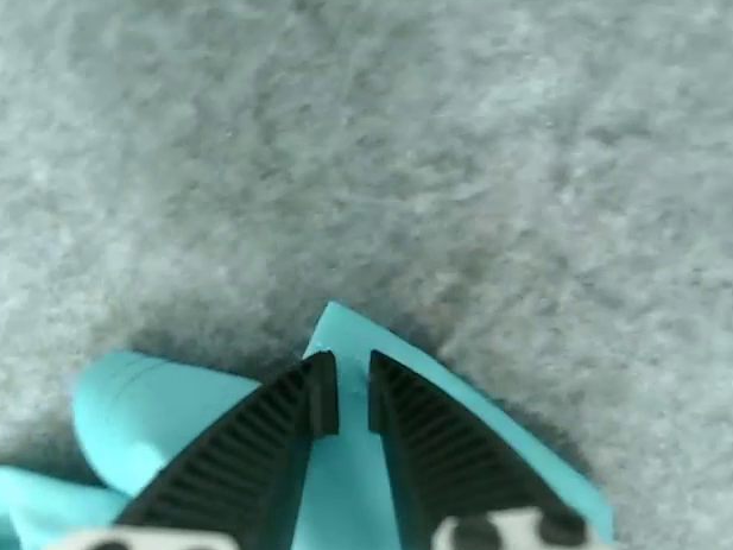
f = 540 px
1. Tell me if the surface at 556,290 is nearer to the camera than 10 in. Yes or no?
yes
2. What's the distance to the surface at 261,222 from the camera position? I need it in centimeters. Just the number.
14
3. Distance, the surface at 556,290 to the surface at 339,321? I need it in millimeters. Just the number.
58
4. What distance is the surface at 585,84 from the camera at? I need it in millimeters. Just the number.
124
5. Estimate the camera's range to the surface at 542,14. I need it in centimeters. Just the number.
12
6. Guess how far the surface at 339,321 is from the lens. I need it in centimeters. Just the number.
14
